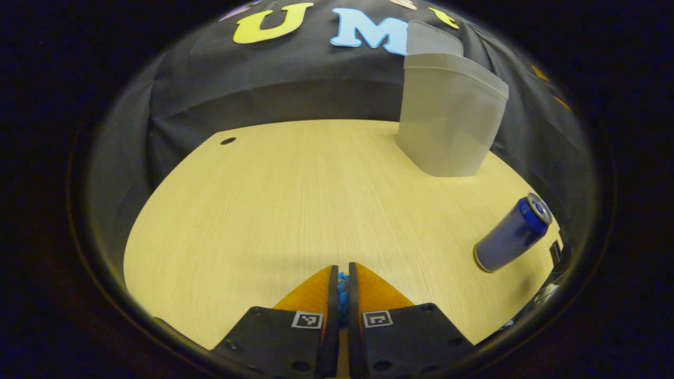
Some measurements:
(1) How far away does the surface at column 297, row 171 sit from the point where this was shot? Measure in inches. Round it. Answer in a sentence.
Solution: From the viewpoint of this photo, the surface at column 297, row 171 is 12 in away.
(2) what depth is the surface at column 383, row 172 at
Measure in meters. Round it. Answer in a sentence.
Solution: The surface at column 383, row 172 is at a depth of 0.32 m.
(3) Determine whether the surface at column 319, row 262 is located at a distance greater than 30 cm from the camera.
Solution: nope
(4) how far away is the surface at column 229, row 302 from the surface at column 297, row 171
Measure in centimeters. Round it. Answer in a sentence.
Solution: As the crow flies, the surface at column 297, row 171 to the surface at column 229, row 302 is 27 cm.
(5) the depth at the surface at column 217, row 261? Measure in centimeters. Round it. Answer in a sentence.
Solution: In this image, the depth of the surface at column 217, row 261 is roughly 16 cm.
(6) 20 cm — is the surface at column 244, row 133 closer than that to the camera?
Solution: nope
